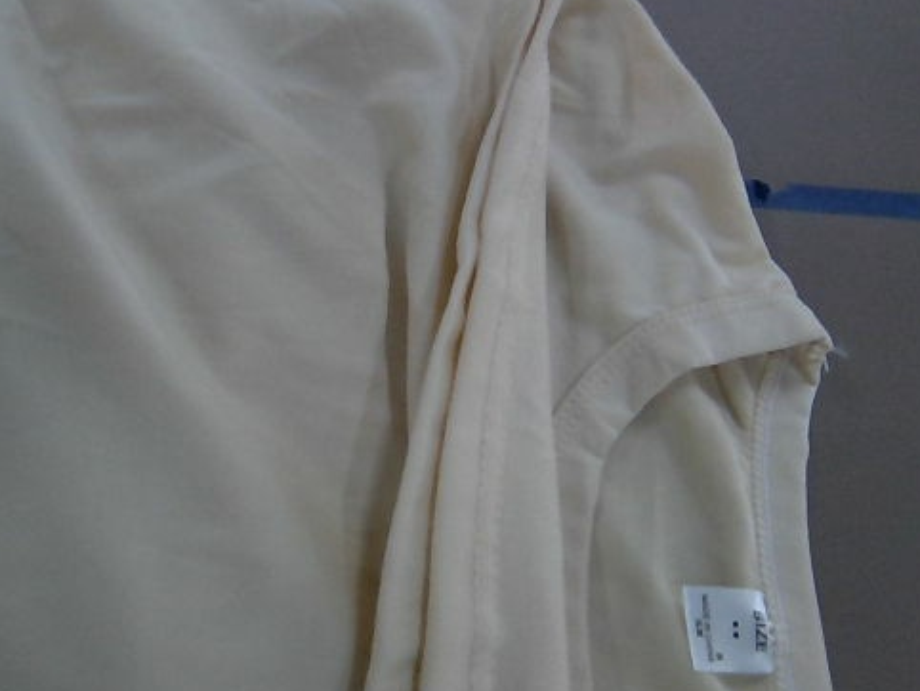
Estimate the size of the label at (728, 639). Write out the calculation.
True size ≈ 2.0 cm
Edge pixels: (728, 588), (728, 672)
Size in pixels = 672 - 588 = 84 px
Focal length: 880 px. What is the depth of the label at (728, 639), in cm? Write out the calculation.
Depth = focal length * true size / size in pixels = 880 * 2.0 / 84 = 21.0 cm
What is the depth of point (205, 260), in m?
0.232
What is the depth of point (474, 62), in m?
0.262
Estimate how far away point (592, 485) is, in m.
0.230
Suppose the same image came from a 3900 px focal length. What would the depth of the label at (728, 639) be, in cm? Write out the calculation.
Depth = focal length * true size / size in pixels = 3900 * 2.0 / 84 = 92.9 cm
